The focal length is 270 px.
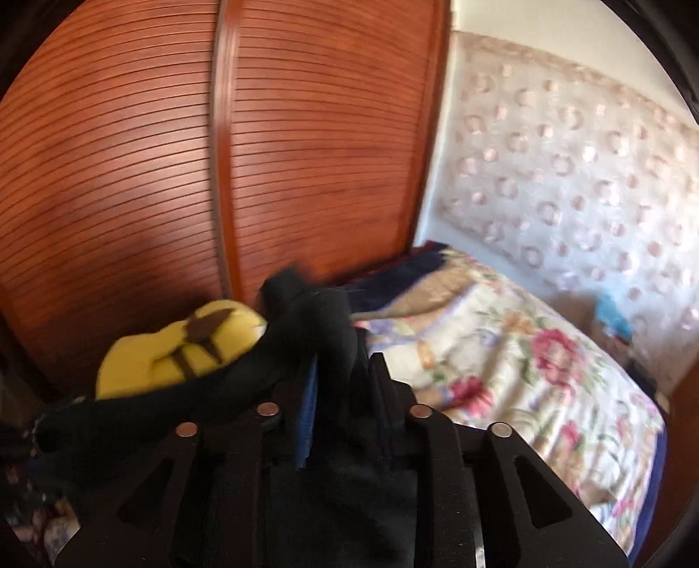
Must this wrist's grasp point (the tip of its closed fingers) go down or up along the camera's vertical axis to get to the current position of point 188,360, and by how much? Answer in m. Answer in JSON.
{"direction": "down", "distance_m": 0.078}

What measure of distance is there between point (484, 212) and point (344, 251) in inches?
48.47

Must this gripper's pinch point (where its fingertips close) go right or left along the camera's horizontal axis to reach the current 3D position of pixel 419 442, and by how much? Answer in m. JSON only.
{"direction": "right", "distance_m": 0.021}

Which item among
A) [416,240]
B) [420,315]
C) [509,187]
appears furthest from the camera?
[509,187]

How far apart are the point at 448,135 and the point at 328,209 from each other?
54.83 inches

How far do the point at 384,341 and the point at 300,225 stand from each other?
1.177 ft

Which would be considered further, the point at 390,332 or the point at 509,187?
the point at 509,187

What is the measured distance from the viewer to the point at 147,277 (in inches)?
19.42

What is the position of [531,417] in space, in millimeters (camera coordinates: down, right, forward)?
(325, 489, 508)

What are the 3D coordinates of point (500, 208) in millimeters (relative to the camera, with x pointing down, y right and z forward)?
(-521, 1011, 1448)

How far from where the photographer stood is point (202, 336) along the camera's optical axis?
1.332 ft

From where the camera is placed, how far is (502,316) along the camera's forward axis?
2.662 feet

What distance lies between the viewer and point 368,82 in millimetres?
544

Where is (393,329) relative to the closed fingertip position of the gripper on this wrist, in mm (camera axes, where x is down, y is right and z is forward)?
(61, 128, 527)

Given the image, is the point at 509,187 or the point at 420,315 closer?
the point at 420,315

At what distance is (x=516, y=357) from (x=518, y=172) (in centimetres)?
121.6

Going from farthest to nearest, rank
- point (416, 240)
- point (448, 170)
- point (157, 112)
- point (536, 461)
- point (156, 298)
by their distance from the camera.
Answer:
point (448, 170)
point (416, 240)
point (156, 298)
point (157, 112)
point (536, 461)

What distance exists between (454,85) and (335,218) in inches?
59.16

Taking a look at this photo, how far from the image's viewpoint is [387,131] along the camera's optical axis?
0.682 m

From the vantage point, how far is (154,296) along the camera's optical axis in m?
0.527

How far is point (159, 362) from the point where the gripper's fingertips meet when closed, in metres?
0.394

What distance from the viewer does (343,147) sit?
62.5cm

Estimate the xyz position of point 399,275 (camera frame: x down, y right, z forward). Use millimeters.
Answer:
(-50, 191, 864)

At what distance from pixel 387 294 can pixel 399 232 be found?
33.9cm

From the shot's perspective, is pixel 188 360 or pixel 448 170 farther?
pixel 448 170

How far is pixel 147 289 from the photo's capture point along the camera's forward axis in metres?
0.504

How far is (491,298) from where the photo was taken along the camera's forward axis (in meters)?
0.867
